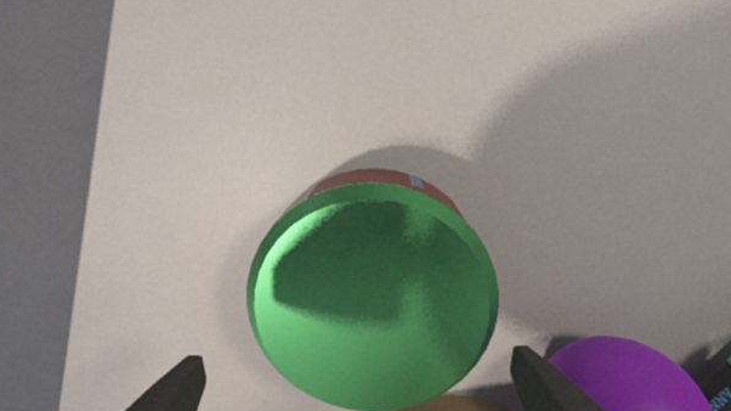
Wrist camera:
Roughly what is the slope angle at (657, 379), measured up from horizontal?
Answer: 63 degrees
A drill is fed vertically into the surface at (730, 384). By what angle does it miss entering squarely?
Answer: 83 degrees
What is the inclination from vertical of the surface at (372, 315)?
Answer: 90 degrees
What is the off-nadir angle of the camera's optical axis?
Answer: 15 degrees
